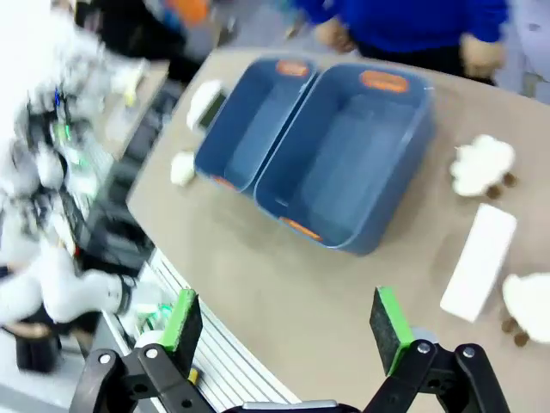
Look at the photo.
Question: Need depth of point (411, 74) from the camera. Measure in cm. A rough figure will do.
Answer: Somewhere near 40cm.

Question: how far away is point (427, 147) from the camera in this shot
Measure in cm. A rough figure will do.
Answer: Roughly 44cm from the viewpoint.

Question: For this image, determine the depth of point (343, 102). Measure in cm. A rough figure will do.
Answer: I'd say 55cm.

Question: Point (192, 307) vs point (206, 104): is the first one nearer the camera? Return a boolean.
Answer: True

